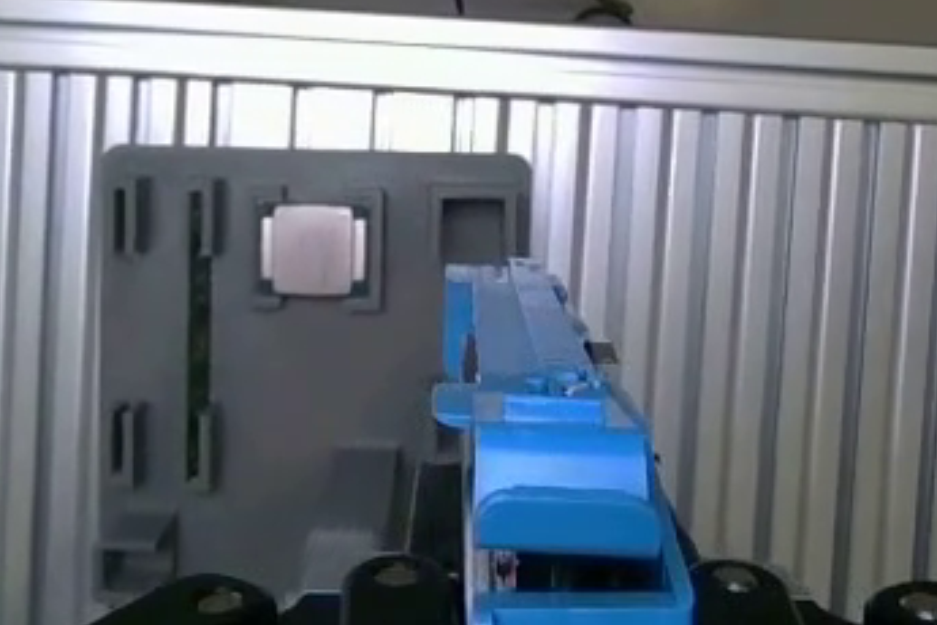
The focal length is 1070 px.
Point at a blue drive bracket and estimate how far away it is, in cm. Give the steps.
Position in the image: (579, 585)
Opposite edges: (468, 542), (670, 513)
Apparent size = √((670 − 468)² + (542 − 513)²) = 204 px
Physical size ≈ 2.1 cm
Distance = focal length × physical size ÷ apparent size = 1070 × 2.1 ÷ 204 = 11.0 cm
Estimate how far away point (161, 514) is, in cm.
51.1
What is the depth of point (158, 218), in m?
0.509
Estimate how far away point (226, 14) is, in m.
0.519
